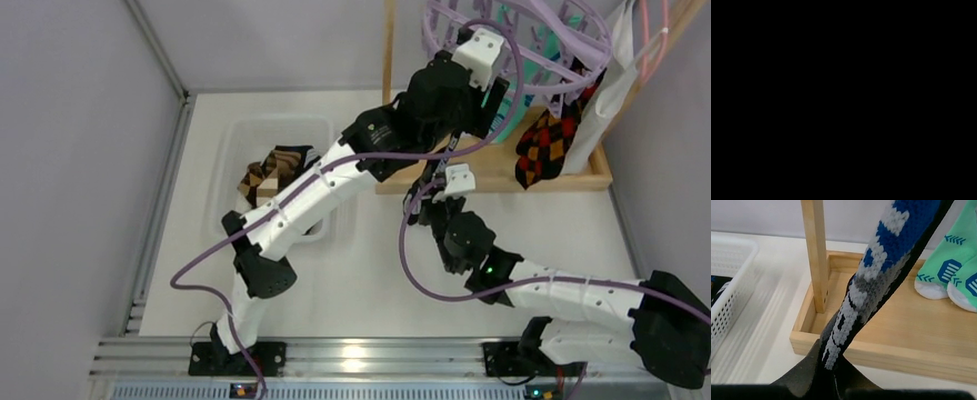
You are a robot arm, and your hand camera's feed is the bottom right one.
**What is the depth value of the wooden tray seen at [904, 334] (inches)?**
~15.7 in

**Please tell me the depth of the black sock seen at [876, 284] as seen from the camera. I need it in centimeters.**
~6.6 cm

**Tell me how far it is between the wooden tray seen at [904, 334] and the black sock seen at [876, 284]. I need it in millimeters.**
~353 mm

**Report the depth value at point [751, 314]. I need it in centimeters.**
~43.7 cm

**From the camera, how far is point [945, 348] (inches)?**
~15.0 in

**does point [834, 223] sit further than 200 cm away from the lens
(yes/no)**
no

